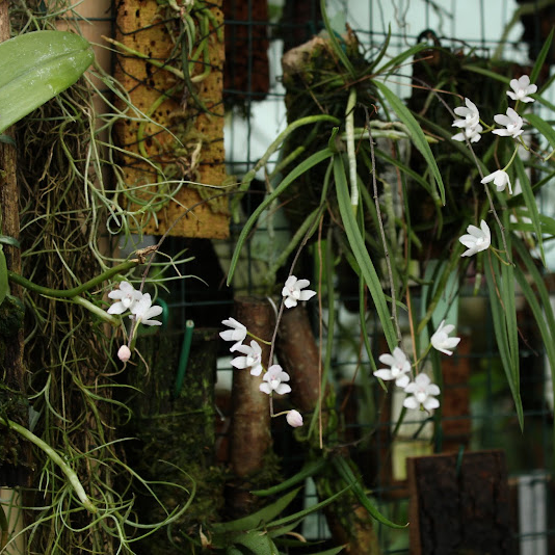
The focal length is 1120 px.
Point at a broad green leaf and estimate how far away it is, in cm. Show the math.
Location: (362, 254)
Opposite edges: (333, 160), (393, 347)
Size in pixels = sqrt((393 - 333)**2 + (347 - 160)**2) = 196 px
True size ~ 16.4 cm
Depth = focal length * true size / size in pixels = 1120 * 16.4 / 196 = 93.7 cm
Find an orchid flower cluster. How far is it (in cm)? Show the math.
Location: (511, 131)
Opposite edges: (464, 256), (528, 77)
Size in pixels = sqrt((528 - 464)**2 + (256 - 77)**2) = 190 px
True size ~ 16.2 cm
Depth = focal length * true size / size in pixels = 1120 * 16.2 / 190 = 95.5 cm
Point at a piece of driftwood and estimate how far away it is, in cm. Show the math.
Location: (250, 414)
Opposite edges: (244, 513), (257, 297)
Size in pixels = sqrt((257 - 244)**2 + (513 - 297)**2) = 216 px
True size ~ 21.3 cm
Depth = focal length * true size / size in pixels = 1120 * 21.3 / 216 = 110.4 cm
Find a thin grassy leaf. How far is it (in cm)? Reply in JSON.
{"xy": [552, 351], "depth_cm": 103.5}
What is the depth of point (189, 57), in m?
1.060
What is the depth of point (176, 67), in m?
1.070
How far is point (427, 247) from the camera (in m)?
1.184
